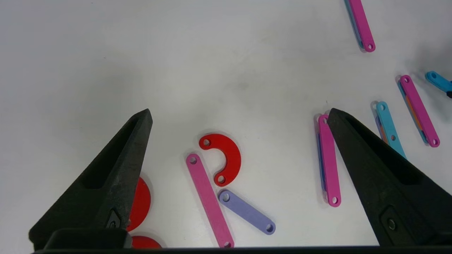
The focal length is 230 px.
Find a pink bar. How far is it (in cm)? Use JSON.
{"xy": [327, 139], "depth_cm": 32.6}
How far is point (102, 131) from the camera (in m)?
0.272
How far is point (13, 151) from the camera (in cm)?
25.0
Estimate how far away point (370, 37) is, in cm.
37.1
